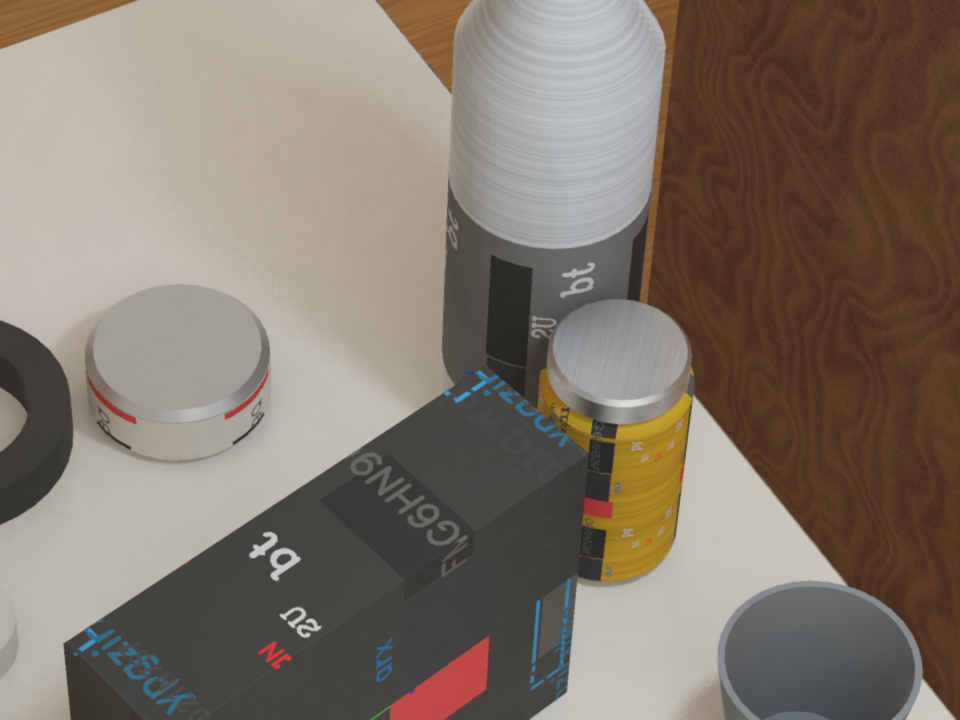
Q: How far apart, point to point, are the jar located at x=624, y=426 and the can located at x=178, y=372? Reply in plain English.
A: It comes to 0.23 m.
Q: Distance from camera to the jar located at x=624, y=426: does it exceed 3 m? (yes/no)
A: no
Q: depth from camera for the spot at pixel x=326, y=277
Reply in plain English.
A: 1.62 m or so.
Q: Can you tell me which is farther away, the can located at x=178, y=372 or the spot at pixel x=685, y=250? Reply in plain English.
A: The spot at pixel x=685, y=250.
